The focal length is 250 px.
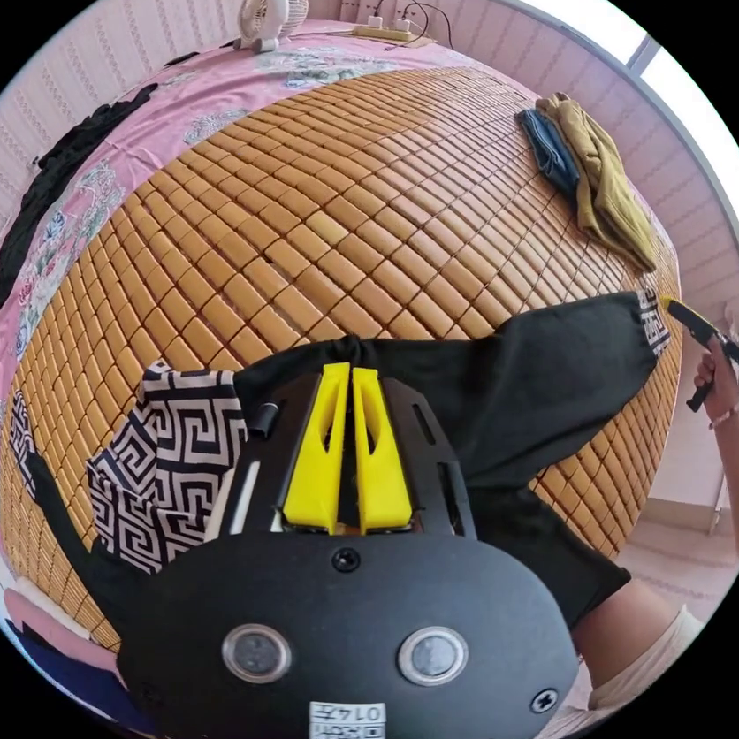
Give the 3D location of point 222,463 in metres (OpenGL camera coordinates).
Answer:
(-0.143, -0.093, -0.209)

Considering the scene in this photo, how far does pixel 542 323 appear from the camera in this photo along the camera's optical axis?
0.28 meters

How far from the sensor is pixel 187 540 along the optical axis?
188mm

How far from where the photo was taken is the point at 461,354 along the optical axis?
0.865 feet

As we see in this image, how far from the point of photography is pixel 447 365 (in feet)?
0.85

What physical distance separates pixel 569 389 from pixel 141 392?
50.2 cm

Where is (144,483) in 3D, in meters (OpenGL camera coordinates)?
(-0.246, -0.129, -0.189)

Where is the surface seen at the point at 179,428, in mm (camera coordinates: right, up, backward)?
(-196, -62, -209)

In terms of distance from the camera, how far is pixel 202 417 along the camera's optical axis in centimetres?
21.1

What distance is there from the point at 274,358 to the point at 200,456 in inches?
4.97

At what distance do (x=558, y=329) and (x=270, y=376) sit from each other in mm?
355

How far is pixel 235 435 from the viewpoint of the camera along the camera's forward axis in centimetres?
21.5

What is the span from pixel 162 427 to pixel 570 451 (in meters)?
0.49

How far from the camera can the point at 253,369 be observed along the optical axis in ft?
0.74

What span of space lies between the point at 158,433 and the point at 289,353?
0.17 meters

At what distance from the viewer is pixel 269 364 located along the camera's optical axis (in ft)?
0.75

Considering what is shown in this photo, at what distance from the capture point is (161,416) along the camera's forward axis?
207 mm
